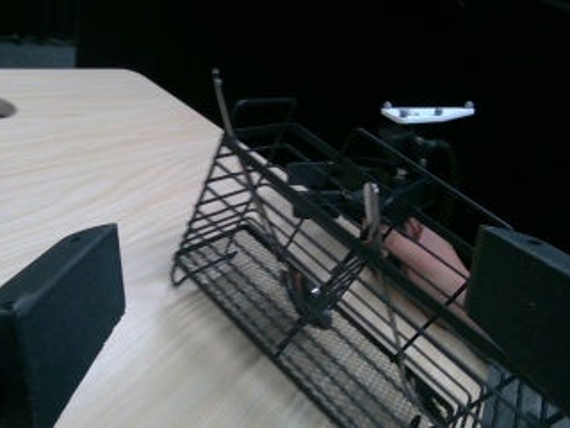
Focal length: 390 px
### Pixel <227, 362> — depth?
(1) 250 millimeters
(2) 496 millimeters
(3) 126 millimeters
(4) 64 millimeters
(1) 250 millimeters

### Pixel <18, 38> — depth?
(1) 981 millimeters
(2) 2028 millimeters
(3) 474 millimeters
(2) 2028 millimeters

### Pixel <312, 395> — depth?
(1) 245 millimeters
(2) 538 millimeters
(1) 245 millimeters

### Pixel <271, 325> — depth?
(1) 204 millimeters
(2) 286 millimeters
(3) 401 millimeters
(2) 286 millimeters

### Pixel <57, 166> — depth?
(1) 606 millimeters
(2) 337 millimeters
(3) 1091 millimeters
(2) 337 millimeters

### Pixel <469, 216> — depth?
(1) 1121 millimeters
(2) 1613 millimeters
(1) 1121 millimeters

